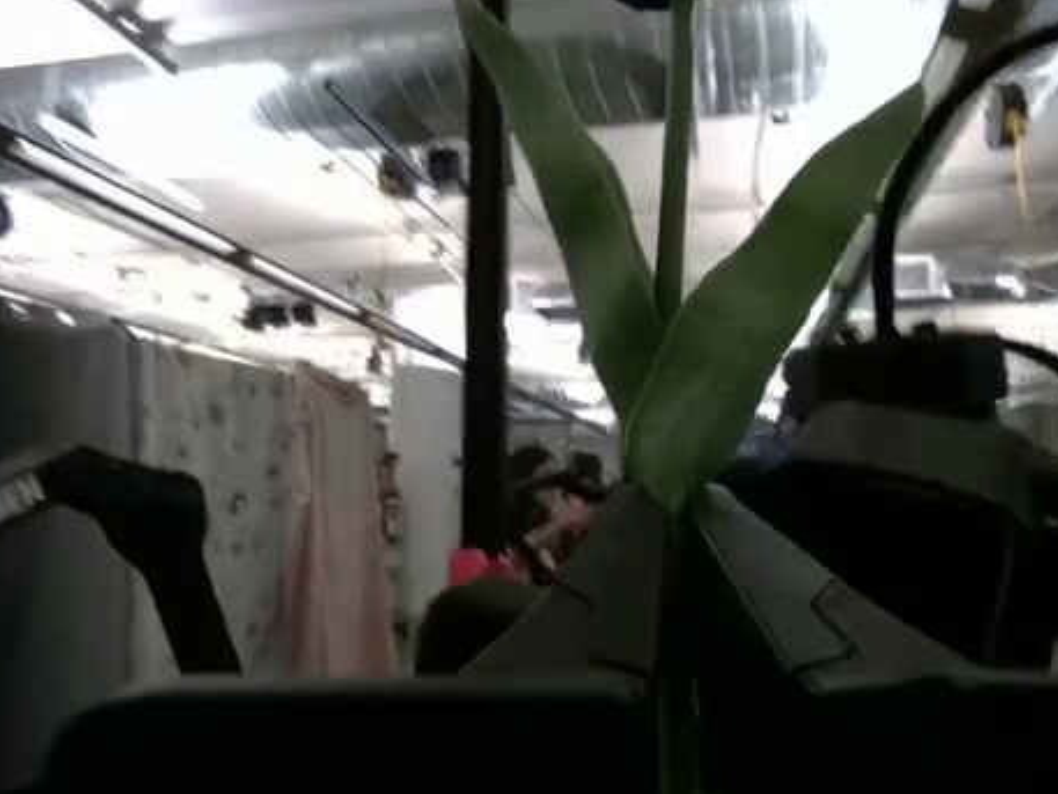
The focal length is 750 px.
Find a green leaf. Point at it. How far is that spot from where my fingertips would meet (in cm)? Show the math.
Where the fingertips would meet: at (661, 538), depth ≈ 10.9 cm
Green leaf: at (584, 200), depth ≈ 12.0 cm
Forward = object depth - fingertip depth = 12.0 - 10.9 = 1.1 cm
Right of the fingertips ≈ -1.1 cm
Down from the fingertips ≈ -5.2 cm
Total distance = sqrt(forward^2 + right^2 + down^2) = sqrt(1.1^2 + (-1.1)^2 + (-5.2)^2) = 5.4 cm
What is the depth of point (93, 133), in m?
2.551
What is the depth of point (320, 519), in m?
2.666
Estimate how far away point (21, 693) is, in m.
1.963
